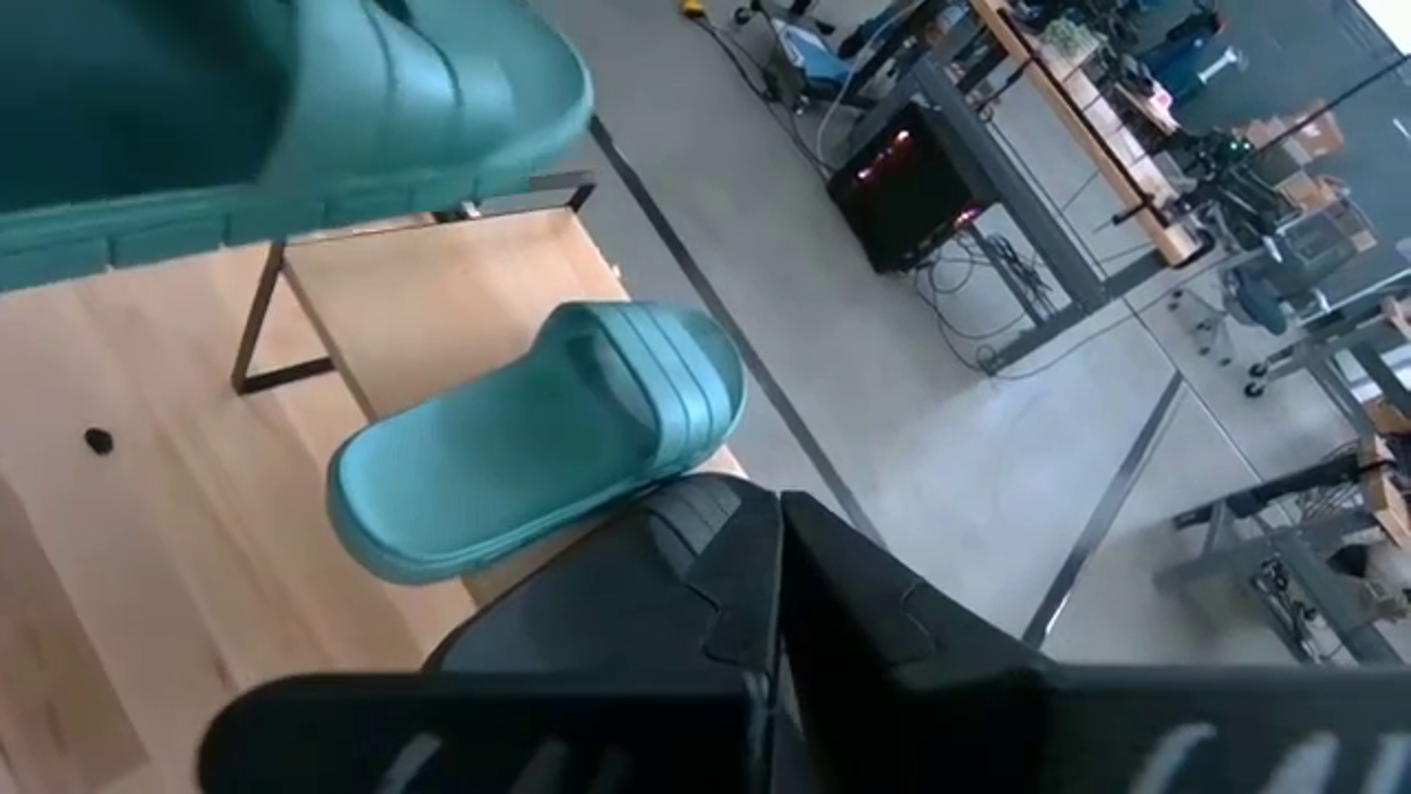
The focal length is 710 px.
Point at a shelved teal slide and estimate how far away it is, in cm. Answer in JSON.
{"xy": [530, 442], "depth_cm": 36.5}
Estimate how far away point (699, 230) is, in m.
2.394
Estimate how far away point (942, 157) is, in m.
2.672
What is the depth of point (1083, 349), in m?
4.014
